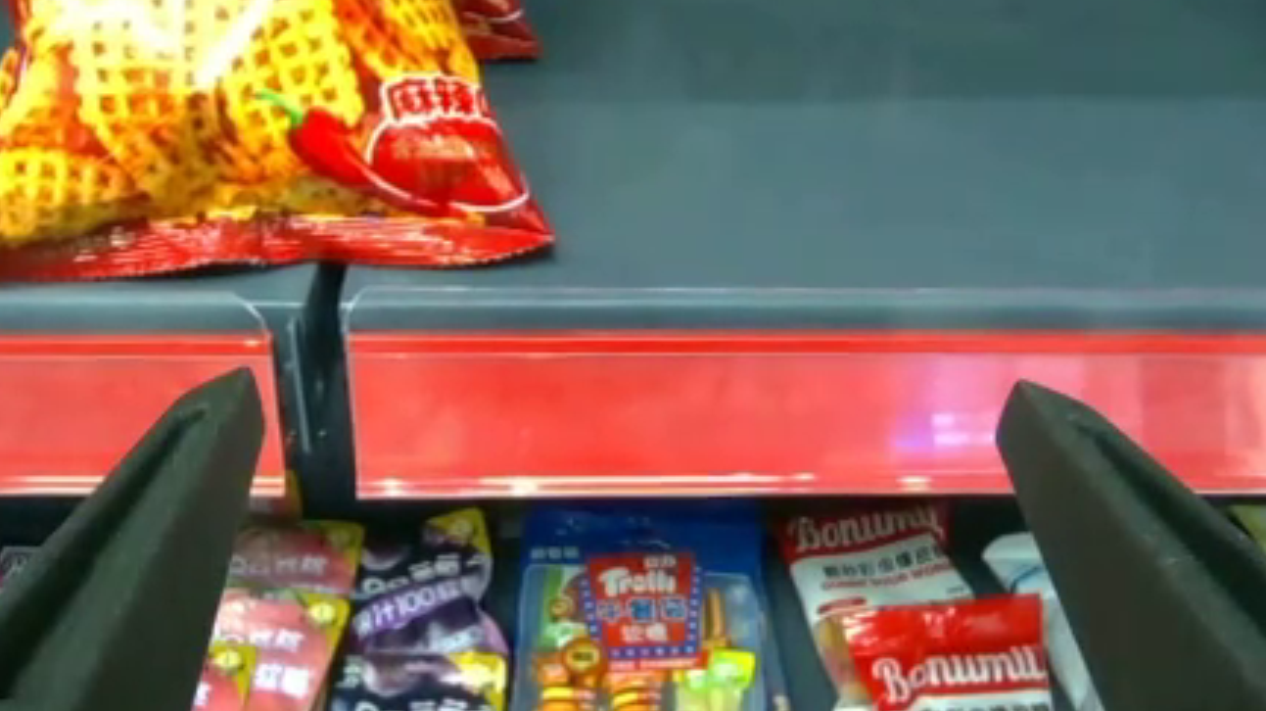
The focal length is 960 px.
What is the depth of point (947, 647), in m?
0.497
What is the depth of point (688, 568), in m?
0.524
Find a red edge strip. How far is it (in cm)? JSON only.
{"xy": [497, 415], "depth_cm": 19.6}
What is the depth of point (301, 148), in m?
0.189
